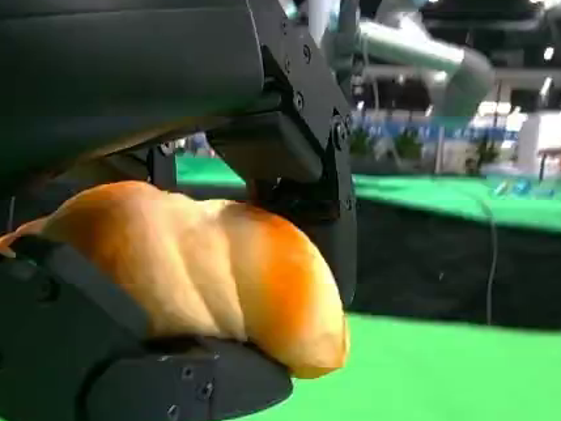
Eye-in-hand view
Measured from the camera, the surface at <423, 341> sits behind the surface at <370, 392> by 102 millimeters.
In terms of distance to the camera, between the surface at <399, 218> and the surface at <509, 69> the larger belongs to the surface at <509, 69>.
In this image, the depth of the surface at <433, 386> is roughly 322 millimeters.
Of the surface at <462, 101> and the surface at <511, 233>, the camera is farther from the surface at <462, 101>.
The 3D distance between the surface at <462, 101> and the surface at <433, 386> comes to 1163 millimeters.
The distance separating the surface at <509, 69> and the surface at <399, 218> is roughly 5529 millimeters.
